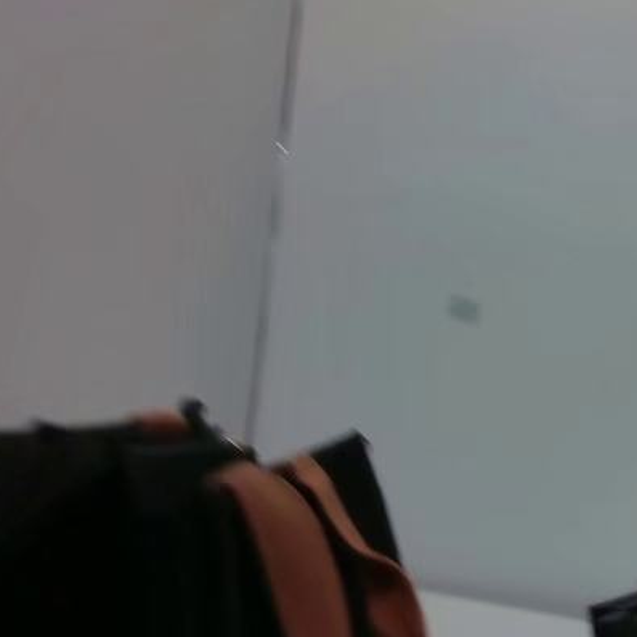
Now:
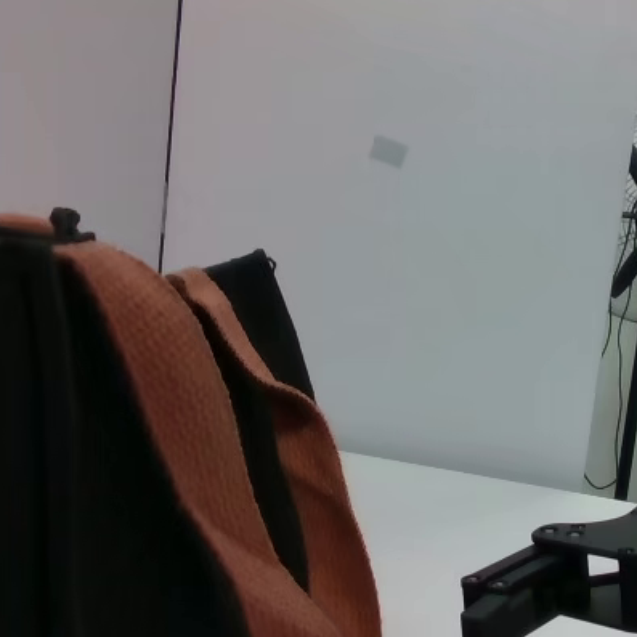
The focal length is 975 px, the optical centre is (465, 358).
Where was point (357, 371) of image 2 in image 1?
[435, 515]
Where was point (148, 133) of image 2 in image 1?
[246, 301]
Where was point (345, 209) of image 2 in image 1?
[423, 363]
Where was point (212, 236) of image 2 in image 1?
[302, 391]
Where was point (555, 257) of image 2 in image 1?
[622, 404]
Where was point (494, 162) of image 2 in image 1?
[561, 318]
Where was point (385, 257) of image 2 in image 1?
[461, 407]
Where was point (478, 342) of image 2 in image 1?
[550, 486]
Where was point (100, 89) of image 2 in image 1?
[206, 266]
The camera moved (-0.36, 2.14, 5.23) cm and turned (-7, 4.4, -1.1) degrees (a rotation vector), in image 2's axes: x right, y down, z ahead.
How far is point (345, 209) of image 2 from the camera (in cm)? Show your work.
In image 1: (423, 363)
Lens distortion: small
Corrected for the turn = (423, 363) rotated by (7, -4.4, 1.1) degrees = (348, 241)
Parallax in y = 241 - 209 = 32 px
Pixels from centre = 241 - 358 = -117 px
Depth = (focal length · move down - pixels from centre · move ahead) / parallax = (975 · 2.14 - (-117) · 5.23) / 32 = (2086.5 - (-611.91)) / 32 = 2698.41 / 32 = 84.3 cm
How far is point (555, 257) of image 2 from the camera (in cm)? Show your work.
In image 1: (622, 404)
Lens distortion: small
Corrected for the turn = (622, 404) rotated by (7, -4.4, 1.1) degrees = (546, 287)
Parallax in y = 287 - 257 = 30 px
Pixels from centre = 287 - 358 = -71 px
Depth = (focal length · move down - pixels from centre · move ahead) / parallax = (975 · 2.14 - (-71) · 5.23) / 30 = (2086.5 - (-371.33)) / 30 = 2457.83 / 30 = 81.9 cm
